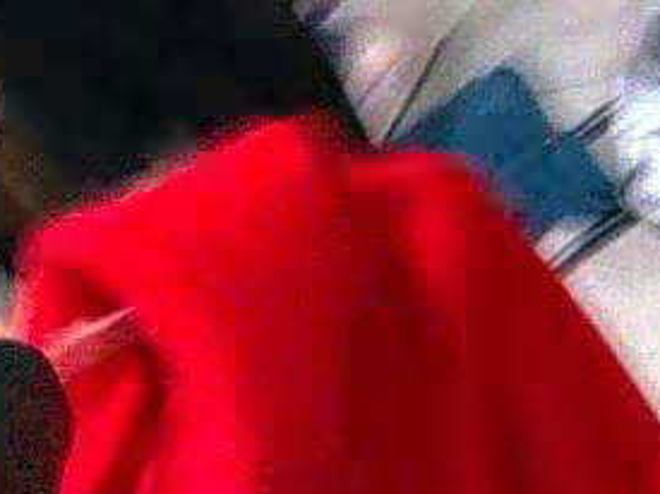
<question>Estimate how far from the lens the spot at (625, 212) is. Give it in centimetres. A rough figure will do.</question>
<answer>105</answer>
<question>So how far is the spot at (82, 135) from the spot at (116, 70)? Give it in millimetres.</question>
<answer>61</answer>
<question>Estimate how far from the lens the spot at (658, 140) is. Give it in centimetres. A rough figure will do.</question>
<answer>100</answer>
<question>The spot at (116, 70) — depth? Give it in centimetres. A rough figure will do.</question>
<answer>81</answer>
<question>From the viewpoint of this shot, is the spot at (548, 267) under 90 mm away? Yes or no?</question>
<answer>no</answer>
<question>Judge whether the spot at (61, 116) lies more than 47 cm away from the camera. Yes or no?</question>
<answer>yes</answer>
